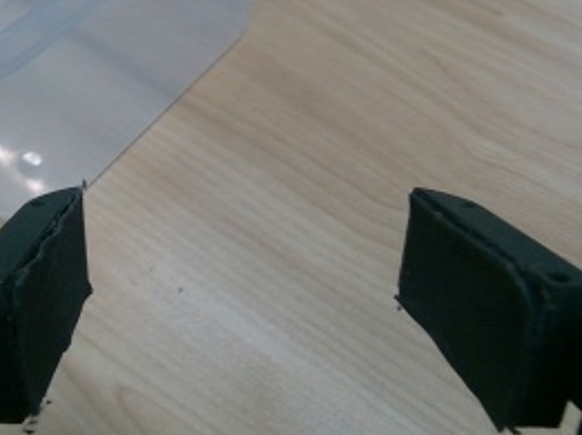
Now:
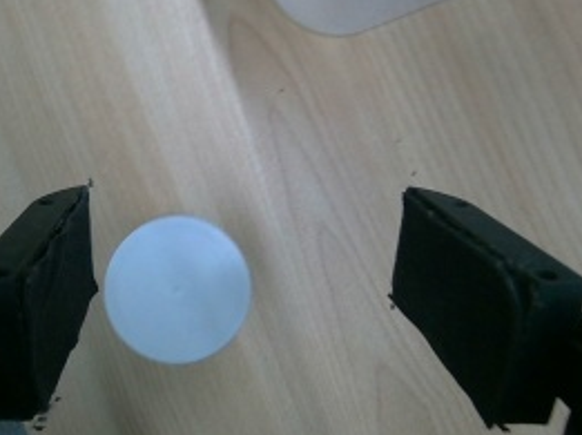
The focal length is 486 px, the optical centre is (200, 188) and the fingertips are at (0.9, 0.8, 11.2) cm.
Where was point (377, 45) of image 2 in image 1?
[93, 203]
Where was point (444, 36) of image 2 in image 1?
[147, 169]
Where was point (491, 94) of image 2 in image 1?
[210, 191]
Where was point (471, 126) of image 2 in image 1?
[208, 223]
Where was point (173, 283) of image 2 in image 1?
out of view
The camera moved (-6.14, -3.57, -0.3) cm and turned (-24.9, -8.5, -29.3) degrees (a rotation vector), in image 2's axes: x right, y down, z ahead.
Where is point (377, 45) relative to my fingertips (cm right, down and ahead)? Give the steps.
In image 1: (93, 203)
Lens distortion: small
Without the rotation = (93, 203) rotated by (24.9, 8.5, 29.3) degrees = (221, -51)
Parallax in x = 221 - 377 = -156 px
Pixels from centre = 221 - 200 = 21 px
Depth = (focal length * move right - pixels from centre * move ahead) / parallax = (486 * (-6.14) - 21 * (-0.3)) / (-156) = (-2984.04 - (-6.3)) / (-156) = -2977.74 / (-156) = 19.1 cm
Right of the camera = (x - centre x) * depth / focal length = (377 - 200) * 19.1 / 486 = 7.0 cm
Down from the camera = (y - centre y) * depth / focal length = (45 - 188) * 19.1 / 486 = -5.6 cm
From the fingertips = (right, down, depth) - fingertips = (7.0, -5.6, 19.1) - (0.9, 0.8, 11.2) = (6.1, -6.4, 7.9) cm
Is that point where the fingertips would close? no
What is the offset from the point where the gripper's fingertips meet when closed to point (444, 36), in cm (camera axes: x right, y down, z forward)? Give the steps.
In image 1: (147, 169)
Lens distortion: small
Without the rotation = (147, 169) rotated by (24.9, 8.5, 29.3) degrees = (292, -59)
Parallax in x = 292 - 444 = -152 px
Pixels from centre = 292 - 200 = 92 px
Depth = (focal length * move right - pixels from centre * move ahead) / parallax = (486 * (-6.14) - 92 * (-0.3)) / (-152) = (-2984.04 - (-27.6)) / (-152) = -2956.44 / (-152) = 19.5 cm
Right of the camera = (x - centre x) * depth / focal length = (444 - 200) * 19.5 / 486 = 9.8 cm
Down from the camera = (y - centre y) * depth / focal length = (36 - 188) * 19.5 / 486 = -6.1 cm
From the fingertips = (right, down, depth) - fingertips = (9.8, -6.1, 19.5) - (0.9, 0.8, 11.2) = (8.9, -6.9, 8.3) cm
Is that point where the fingertips would close? no
